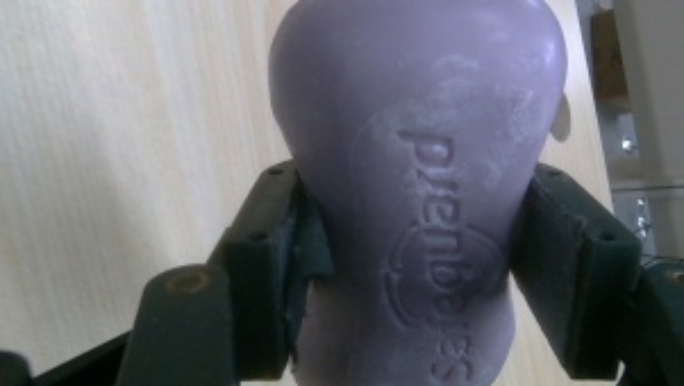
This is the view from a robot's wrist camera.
**From the camera, how far is the surface at (578,264)? Answer in inches.**
About 2.8 inches.

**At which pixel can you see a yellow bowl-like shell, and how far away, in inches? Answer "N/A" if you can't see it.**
N/A

**Locate the purple soap bar and estimate the distance from the camera (inches). Answer "N/A" if you can't see it.**
(419,189), 3.1 inches

